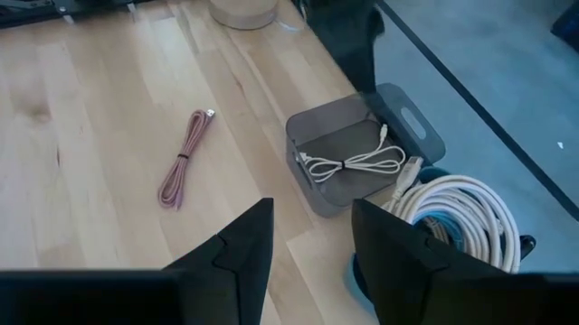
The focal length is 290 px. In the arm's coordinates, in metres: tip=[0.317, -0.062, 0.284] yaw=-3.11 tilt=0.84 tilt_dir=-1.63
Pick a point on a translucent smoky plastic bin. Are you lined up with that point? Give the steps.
Translucent smoky plastic bin: pixel (332, 131)
Going straight down, the gripper lands at: (274, 282)
Offset right in the image ≈ 0.090 m
Offset up in the image ≈ 0.231 m
Image right, in the arm's axes = (cos(yaw), sin(yaw)) = (cos(-3.11), sin(-3.11)) = (-1.000, -0.032)
Image up, in the arm's axes = (-sin(yaw), cos(yaw)) = (0.032, -1.000)
Move = offset right × image right + offset up × image up = 0.090 × (-1.000, -0.032) + 0.231 × (0.032, -1.000) = (-0.083, -0.234) m
Target = tip + move = (0.317, -0.062) + (-0.083, -0.234) = (0.234, -0.296) m
Length of the move = √((-0.083)² + (-0.234)²) = 0.248 m
Lined up (within 0.02 m)? 0.248 ≥ 0.02, so no
